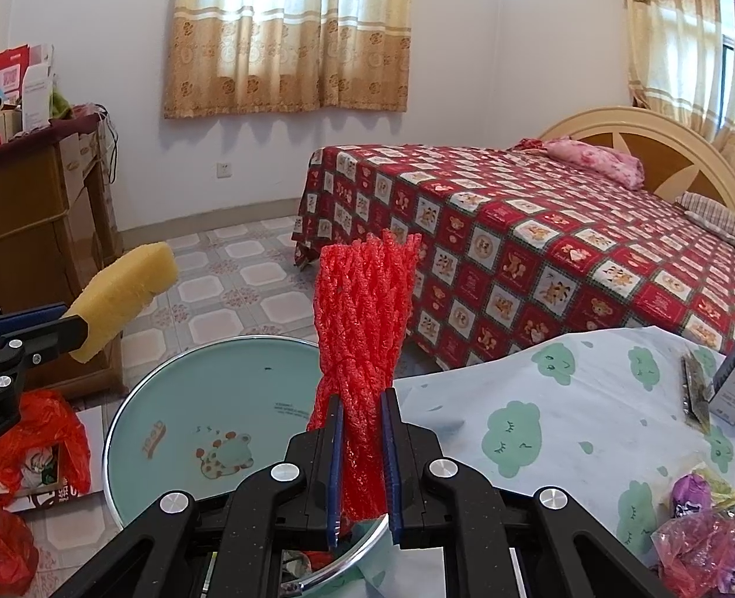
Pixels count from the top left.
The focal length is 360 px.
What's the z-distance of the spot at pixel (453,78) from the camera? 233.6 centimeters
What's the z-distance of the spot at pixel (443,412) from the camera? 29.5 centimeters
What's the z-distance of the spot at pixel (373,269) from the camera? 13.8 centimeters
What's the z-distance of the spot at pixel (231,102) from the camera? 162.6 centimeters
